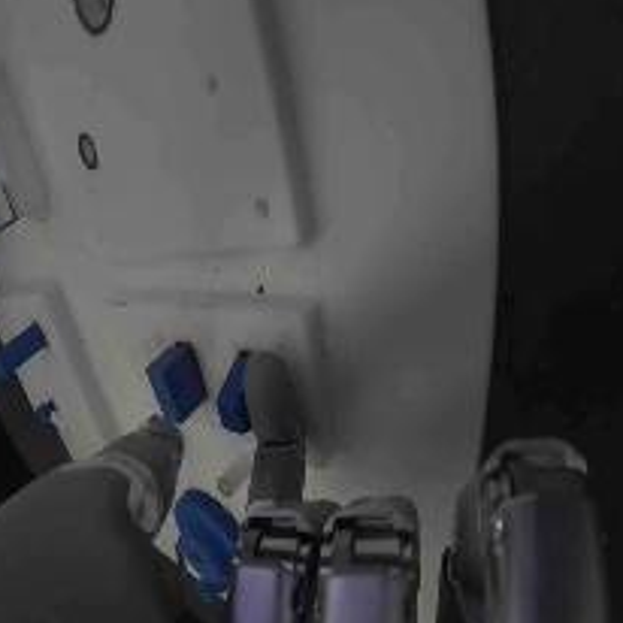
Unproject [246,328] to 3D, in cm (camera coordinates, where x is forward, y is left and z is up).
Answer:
(13.9, 2.2, -0.4)

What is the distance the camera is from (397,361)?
0.123 m

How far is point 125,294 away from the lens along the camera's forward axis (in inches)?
7.15

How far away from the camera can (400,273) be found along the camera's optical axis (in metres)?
0.113

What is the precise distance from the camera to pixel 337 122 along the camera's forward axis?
106 mm

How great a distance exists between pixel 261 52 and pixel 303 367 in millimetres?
74

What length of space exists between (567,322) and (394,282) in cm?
4.6

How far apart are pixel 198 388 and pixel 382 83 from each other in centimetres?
11.4

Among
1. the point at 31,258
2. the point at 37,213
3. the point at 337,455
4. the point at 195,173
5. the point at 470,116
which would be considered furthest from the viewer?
the point at 31,258

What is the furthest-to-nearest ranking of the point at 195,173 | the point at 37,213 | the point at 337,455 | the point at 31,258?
the point at 31,258
the point at 37,213
the point at 337,455
the point at 195,173

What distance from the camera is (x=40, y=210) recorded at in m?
0.192

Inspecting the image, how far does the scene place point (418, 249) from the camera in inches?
4.24

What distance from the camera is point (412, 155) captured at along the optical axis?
0.100m

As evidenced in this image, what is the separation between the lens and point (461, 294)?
106mm

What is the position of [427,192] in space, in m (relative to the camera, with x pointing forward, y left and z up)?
(0.101, -0.028, 0.024)

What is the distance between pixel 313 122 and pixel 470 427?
7.9cm

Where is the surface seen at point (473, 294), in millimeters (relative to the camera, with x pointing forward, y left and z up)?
(104, -41, 5)

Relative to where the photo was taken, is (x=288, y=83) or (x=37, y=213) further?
(x=37, y=213)

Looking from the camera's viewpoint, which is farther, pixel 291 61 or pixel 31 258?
pixel 31 258

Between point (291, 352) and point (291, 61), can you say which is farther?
point (291, 352)

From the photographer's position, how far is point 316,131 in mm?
110

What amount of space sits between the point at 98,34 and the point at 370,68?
0.295 feet

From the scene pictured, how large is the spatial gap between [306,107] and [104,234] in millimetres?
104
